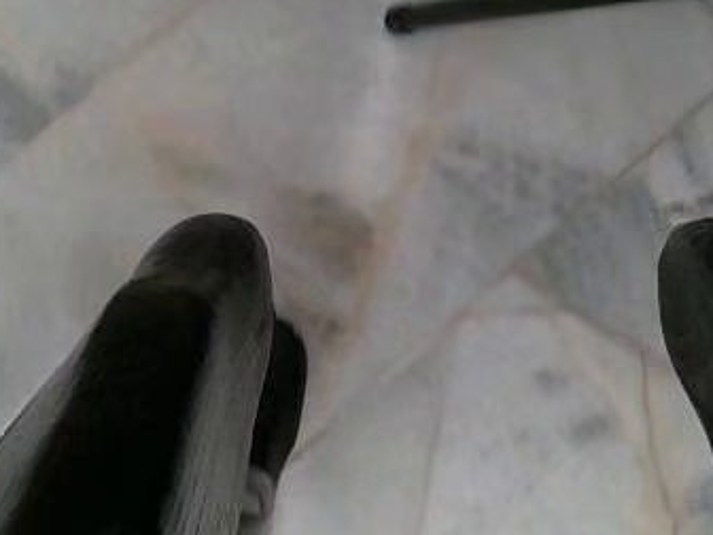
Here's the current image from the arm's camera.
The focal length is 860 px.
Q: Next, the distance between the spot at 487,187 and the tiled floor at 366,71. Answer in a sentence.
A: I'd say 13.3 cm.
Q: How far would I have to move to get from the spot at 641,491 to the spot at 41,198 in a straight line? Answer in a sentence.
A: It's about 52.3 cm.
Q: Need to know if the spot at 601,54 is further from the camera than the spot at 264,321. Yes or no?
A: Yes
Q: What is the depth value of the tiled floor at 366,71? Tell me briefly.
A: Looks like 66.6 cm.
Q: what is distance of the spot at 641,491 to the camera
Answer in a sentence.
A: It's roughly 68.8 cm from the lens.
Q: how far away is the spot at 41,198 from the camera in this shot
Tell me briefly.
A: 66.3 cm.
